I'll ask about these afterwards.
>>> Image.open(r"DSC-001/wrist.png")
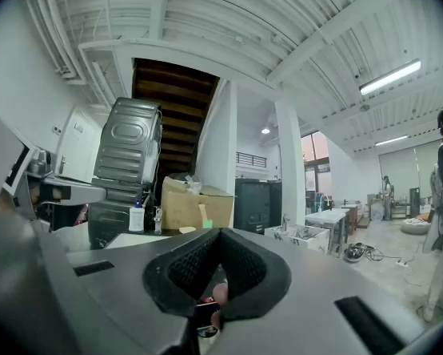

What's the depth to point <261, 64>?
about 4.3 ft
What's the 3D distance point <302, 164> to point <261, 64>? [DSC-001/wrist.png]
about 5.2 ft
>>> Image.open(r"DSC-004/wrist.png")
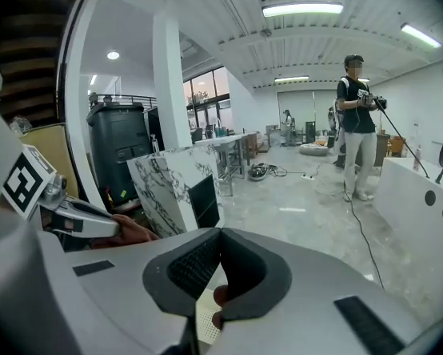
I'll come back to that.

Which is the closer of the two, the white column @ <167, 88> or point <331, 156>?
the white column @ <167, 88>
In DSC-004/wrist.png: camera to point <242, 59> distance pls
about 7.9 ft
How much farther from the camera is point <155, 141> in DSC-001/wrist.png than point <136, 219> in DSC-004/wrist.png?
0.9 ft
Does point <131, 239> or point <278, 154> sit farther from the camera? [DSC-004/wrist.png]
point <278, 154>
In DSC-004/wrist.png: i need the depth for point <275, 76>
about 11.1 ft
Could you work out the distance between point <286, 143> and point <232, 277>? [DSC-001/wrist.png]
about 6.0 ft
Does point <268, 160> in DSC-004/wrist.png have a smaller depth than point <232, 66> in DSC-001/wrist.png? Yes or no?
no
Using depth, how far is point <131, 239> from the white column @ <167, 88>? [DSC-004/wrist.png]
about 4.3 ft
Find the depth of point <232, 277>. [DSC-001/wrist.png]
about 0.3 ft
